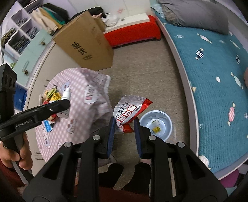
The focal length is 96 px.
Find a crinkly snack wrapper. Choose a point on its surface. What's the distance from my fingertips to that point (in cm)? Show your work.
Where the fingertips would meet: pixel (125, 122), depth ≈ 12.9 cm
Crinkly snack wrapper: pixel (128, 115), depth ≈ 11.7 cm
Ahead = object depth − fingertip depth = 11.7 − 12.9 = -1.2 cm
Right of the fingertips ≈ 0.4 cm
Down from the fingertips ≈ -1.3 cm
Total distance = √(ahead² + right² + down²) = √((-1.2)² + 0.4² + (-1.3)²) = 1.8 cm
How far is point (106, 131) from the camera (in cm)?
9.0
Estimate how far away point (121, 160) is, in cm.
82.1
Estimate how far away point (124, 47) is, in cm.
139.2
